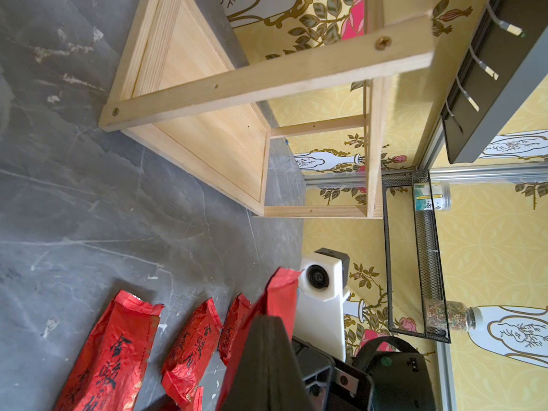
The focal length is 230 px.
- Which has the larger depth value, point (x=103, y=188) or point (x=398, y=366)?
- point (x=398, y=366)
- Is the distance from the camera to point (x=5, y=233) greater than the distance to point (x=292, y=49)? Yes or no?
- no
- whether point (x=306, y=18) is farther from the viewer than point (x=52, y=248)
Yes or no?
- yes
